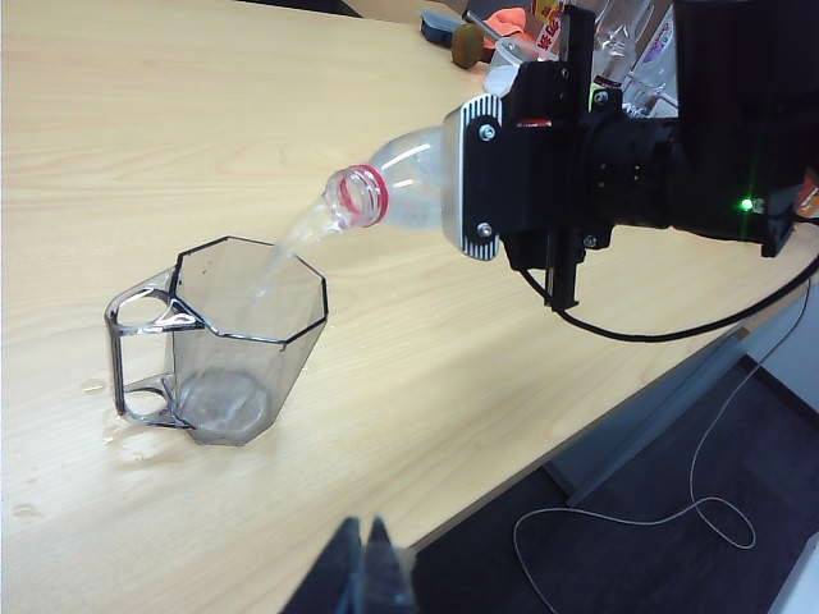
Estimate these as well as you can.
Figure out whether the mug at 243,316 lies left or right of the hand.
left
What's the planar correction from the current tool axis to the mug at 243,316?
left: 0.097 m, down: 0.091 m
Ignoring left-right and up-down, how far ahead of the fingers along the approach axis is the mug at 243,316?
about 0.232 m
